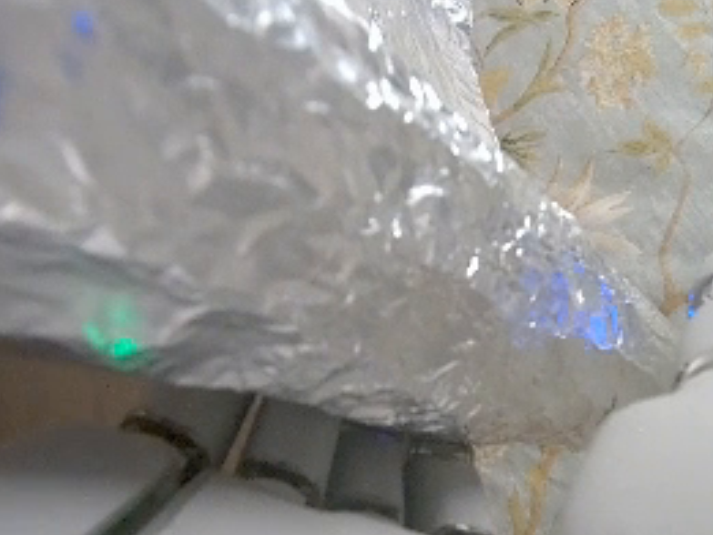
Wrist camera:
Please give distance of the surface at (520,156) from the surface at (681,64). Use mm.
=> 159
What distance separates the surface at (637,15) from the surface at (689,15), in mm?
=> 47
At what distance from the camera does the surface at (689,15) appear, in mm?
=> 573
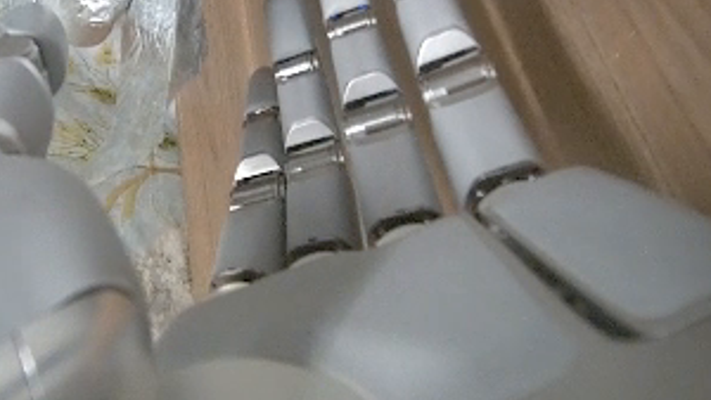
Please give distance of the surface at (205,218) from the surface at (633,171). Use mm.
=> 378
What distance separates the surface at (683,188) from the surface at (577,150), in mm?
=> 38
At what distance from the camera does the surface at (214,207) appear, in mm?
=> 492
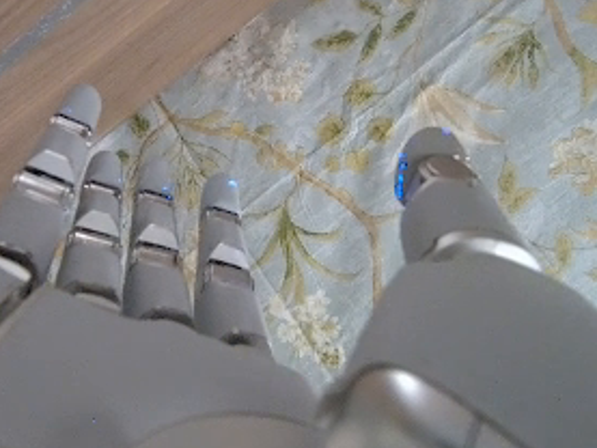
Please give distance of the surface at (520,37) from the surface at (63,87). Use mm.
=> 460
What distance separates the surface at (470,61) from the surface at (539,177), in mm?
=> 130
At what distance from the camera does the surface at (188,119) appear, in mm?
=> 574
